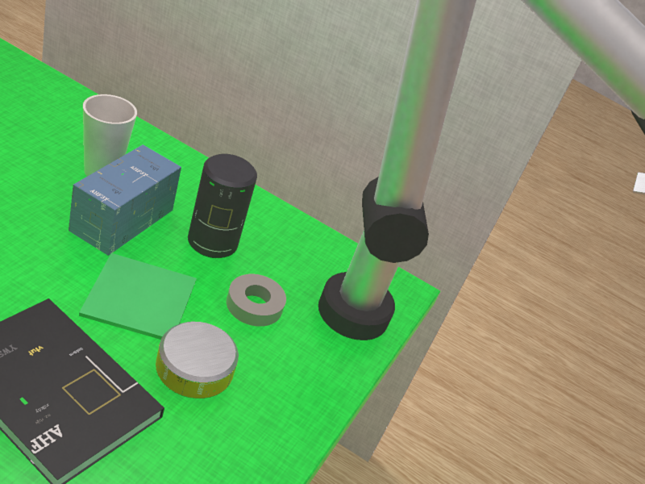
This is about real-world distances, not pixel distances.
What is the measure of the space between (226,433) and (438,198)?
0.59 metres

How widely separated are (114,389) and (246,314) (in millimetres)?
190

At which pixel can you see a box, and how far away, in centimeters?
(123,198), 93.9 centimeters

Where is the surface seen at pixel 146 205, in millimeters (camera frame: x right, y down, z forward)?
(-218, -45, 986)

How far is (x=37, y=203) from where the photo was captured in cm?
100.1

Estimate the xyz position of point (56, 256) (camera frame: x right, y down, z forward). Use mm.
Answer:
(-314, 18, 941)

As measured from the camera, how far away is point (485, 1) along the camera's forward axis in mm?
1085

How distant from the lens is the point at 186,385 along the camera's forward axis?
0.82 meters

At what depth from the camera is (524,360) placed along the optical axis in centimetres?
199.7

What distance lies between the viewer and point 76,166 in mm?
1078

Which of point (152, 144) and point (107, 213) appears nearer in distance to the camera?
point (107, 213)

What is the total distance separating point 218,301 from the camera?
959mm

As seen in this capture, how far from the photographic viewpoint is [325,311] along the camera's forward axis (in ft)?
3.19

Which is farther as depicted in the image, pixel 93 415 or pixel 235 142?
pixel 235 142

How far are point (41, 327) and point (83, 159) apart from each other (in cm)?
33.1

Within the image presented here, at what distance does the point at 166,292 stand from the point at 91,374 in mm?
160

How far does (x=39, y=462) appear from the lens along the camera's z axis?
725 millimetres

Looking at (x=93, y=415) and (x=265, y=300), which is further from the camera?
(x=265, y=300)
